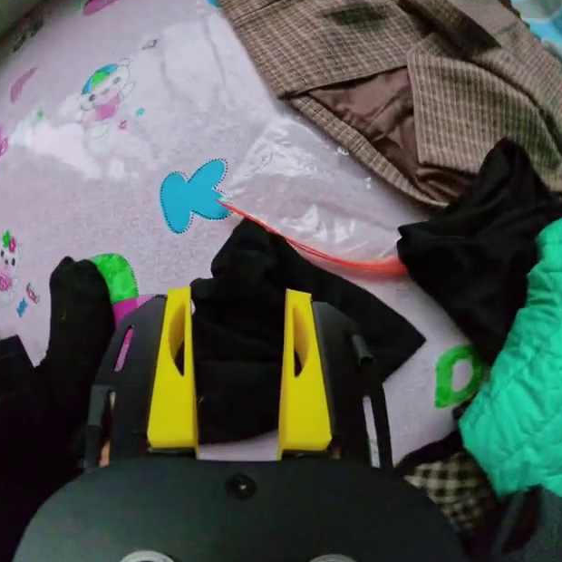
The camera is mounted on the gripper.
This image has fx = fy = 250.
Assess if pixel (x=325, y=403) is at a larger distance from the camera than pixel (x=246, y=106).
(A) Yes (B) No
B
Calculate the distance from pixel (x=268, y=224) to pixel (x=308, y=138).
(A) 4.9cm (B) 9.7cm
B
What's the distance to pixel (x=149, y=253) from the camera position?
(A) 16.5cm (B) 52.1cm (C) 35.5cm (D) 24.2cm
D
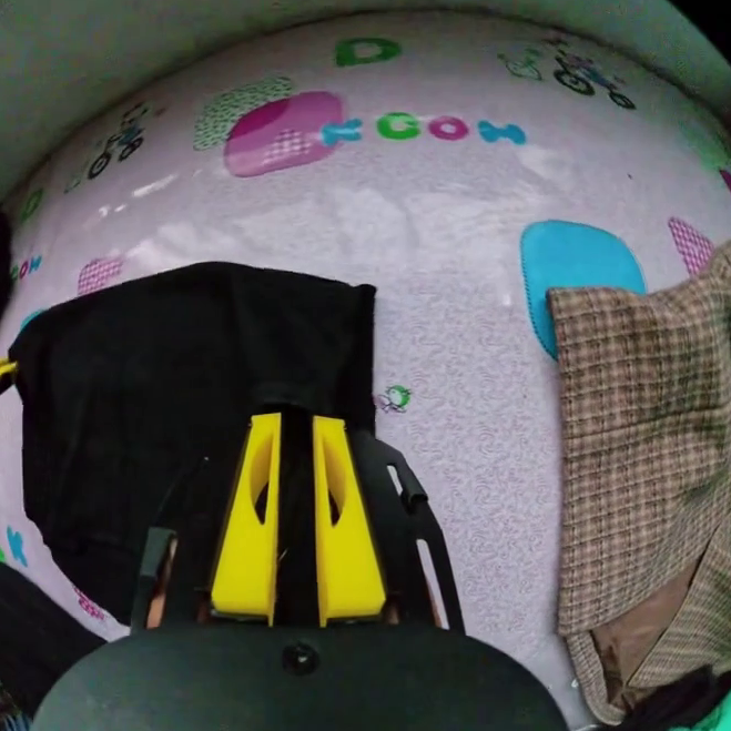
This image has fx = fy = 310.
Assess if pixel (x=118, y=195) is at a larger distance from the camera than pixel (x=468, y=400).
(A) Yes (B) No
A
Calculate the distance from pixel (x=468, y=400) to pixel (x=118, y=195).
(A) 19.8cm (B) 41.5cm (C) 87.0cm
B
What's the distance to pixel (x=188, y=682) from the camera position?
2.6cm
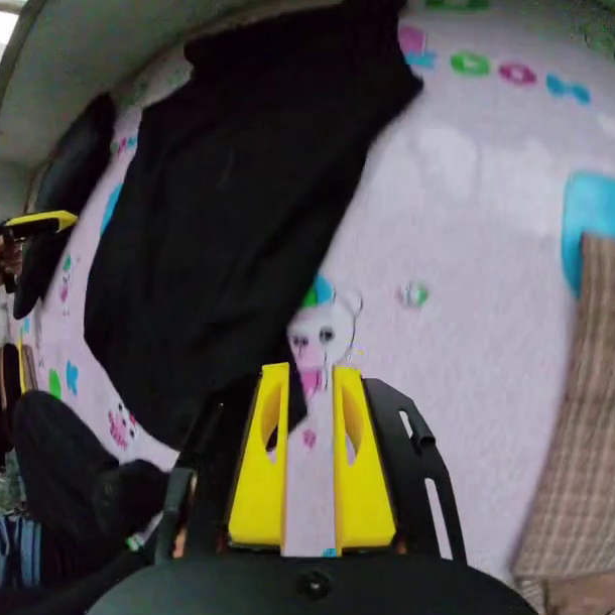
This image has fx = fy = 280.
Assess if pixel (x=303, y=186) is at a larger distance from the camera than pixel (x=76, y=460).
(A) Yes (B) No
B
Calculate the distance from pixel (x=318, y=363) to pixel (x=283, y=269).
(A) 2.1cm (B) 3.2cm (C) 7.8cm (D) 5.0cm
C
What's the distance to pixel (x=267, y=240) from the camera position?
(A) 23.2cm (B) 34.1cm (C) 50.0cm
A
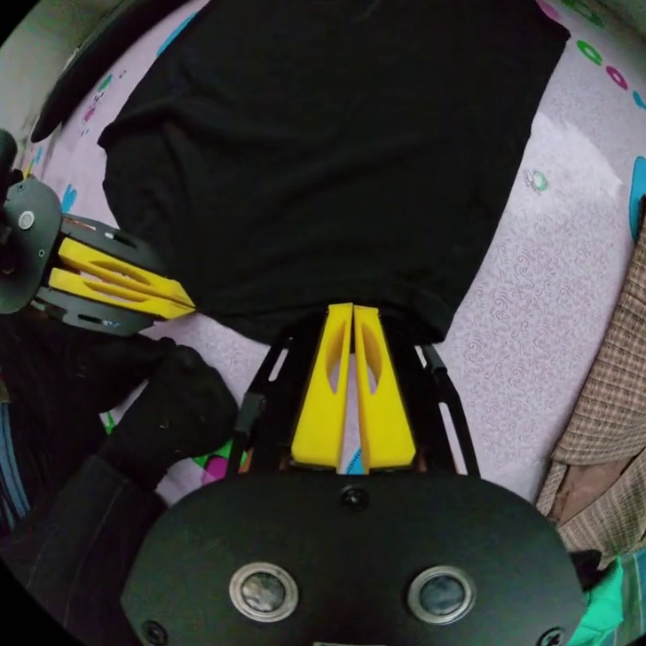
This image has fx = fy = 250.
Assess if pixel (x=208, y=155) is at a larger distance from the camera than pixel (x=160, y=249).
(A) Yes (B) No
B
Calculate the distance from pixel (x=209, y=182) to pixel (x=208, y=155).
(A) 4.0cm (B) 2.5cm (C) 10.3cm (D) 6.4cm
B
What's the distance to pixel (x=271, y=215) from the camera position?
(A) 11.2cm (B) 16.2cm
B
